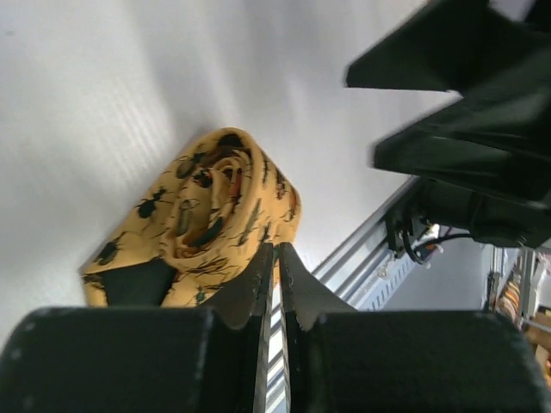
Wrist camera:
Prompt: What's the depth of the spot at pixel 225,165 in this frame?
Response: 19.8 centimeters

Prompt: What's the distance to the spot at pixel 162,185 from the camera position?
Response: 20.0 centimeters

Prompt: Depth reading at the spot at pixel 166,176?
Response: 20.1 centimeters

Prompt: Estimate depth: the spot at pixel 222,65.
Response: 21.7 centimeters

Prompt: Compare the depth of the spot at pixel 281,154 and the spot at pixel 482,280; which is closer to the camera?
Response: the spot at pixel 281,154

